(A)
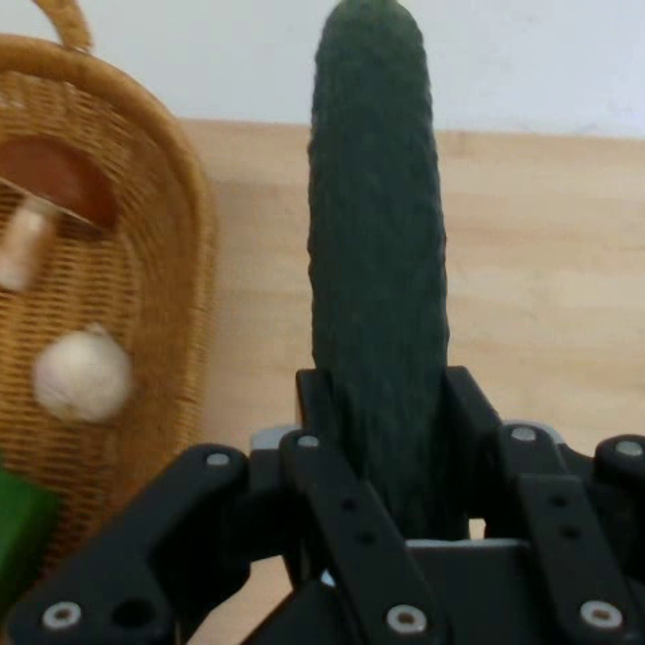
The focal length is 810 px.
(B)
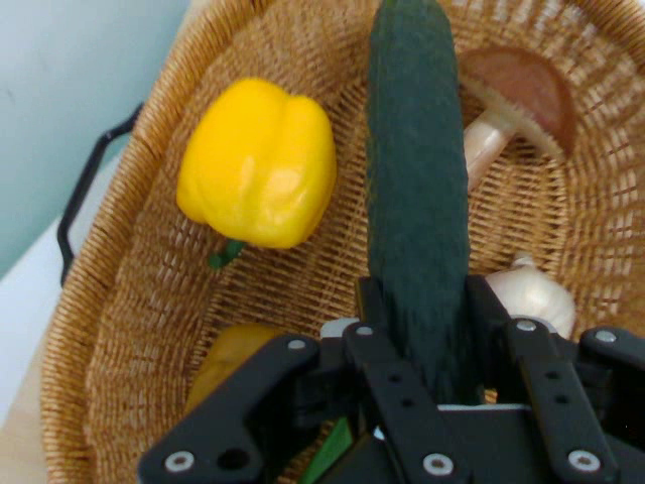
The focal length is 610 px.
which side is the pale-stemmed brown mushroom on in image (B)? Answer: right
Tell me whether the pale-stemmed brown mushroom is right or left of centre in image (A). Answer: left
